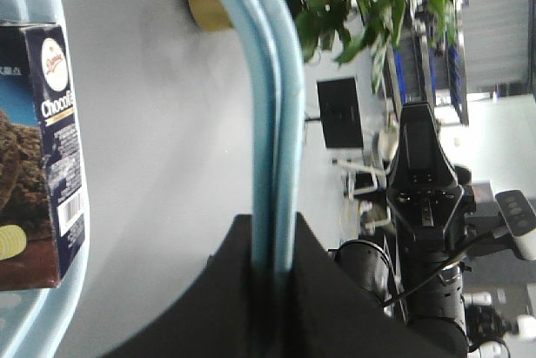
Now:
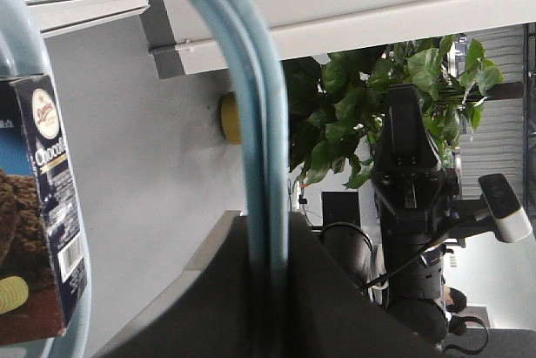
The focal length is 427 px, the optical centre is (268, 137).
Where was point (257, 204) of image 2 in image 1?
moved
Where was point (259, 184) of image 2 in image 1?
moved
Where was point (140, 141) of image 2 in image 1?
[86, 30]
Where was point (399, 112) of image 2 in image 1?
moved
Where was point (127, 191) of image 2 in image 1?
[79, 89]
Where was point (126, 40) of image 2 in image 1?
out of view
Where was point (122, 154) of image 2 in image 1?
hidden
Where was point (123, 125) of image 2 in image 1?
hidden
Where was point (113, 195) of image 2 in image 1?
hidden
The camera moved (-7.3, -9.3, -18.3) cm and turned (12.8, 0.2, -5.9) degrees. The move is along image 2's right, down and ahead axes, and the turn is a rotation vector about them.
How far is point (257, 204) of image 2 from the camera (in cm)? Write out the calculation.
Match in image 1: it moved, so can't triangulate
Depth ≈ 9.2 cm
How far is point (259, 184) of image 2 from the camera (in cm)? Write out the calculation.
Match in image 1: it moved, so can't triangulate
Depth ≈ 9.2 cm
